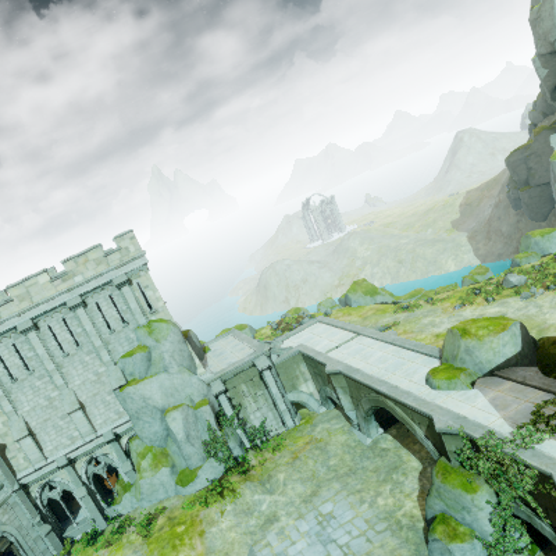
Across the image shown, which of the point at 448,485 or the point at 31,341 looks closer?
the point at 448,485

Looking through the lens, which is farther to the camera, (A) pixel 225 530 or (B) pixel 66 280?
(B) pixel 66 280

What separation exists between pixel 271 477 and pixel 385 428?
7537 millimetres

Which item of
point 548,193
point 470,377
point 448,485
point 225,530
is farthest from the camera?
point 548,193

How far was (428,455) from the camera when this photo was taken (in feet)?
78.2

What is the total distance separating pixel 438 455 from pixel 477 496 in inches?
119

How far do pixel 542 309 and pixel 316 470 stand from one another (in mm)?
20578

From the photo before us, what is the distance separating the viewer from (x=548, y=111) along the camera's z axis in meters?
68.5

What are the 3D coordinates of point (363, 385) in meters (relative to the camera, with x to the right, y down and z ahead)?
(4.47, 5.91, 24.25)

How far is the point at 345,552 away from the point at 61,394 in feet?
60.8

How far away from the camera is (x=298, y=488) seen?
24.6 meters

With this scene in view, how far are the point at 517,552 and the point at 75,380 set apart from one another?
78.5 feet

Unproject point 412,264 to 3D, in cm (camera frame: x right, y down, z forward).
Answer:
(2112, -160, 7612)

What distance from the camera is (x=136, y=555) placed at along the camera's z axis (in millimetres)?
22839

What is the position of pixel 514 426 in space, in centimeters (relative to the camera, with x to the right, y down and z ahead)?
(845, 547, 1691)

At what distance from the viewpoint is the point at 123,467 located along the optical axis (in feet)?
88.1

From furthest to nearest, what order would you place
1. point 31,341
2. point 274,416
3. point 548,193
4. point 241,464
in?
point 548,193, point 274,416, point 241,464, point 31,341

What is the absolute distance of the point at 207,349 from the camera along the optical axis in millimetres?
35121

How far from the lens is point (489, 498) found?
55.7 feet

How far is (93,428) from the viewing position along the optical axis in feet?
86.9

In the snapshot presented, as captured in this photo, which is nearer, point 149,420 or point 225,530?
point 225,530

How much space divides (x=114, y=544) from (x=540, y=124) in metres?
72.7

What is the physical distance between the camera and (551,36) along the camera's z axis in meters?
47.2
